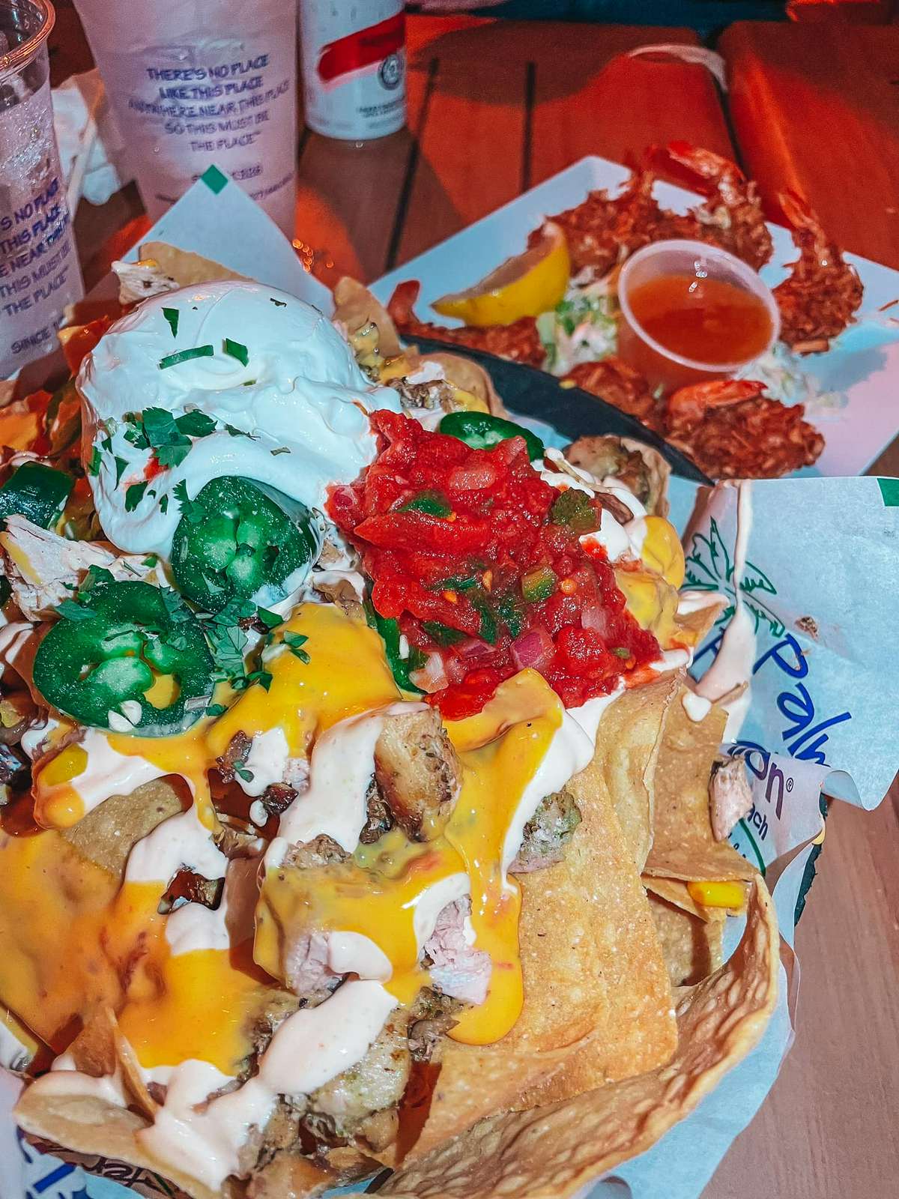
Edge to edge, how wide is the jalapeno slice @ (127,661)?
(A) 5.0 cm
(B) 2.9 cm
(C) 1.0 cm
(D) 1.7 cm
B
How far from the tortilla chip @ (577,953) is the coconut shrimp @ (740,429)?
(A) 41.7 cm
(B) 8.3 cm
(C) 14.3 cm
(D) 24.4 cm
D
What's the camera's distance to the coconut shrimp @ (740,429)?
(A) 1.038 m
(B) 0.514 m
B
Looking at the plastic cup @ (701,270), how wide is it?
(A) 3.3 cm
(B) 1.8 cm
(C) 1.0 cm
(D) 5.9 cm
D
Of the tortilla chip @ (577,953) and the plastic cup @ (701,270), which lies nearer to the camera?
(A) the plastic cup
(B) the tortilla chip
B
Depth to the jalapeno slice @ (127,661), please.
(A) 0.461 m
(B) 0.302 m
B
